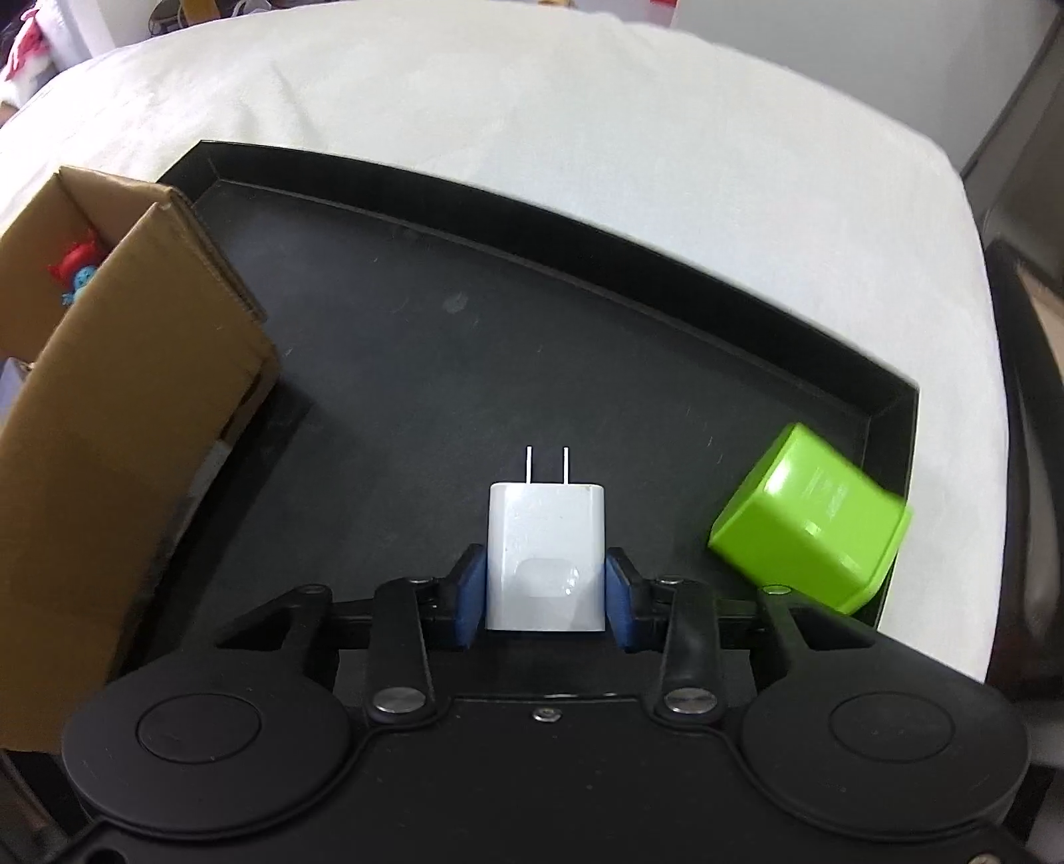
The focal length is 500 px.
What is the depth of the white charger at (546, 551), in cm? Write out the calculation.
Actual span ~ 4.1 cm
Edge pixels: (545, 632), (548, 482)
Span in pixels = sqrt((548 - 545)**2 + (632 - 482)**2) = 150 px
Distance = focal length * actual span / span in pixels = 500 * 4.1 / 150 = 13.7 cm
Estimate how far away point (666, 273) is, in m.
0.185
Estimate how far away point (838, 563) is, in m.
0.123
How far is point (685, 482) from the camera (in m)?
0.180
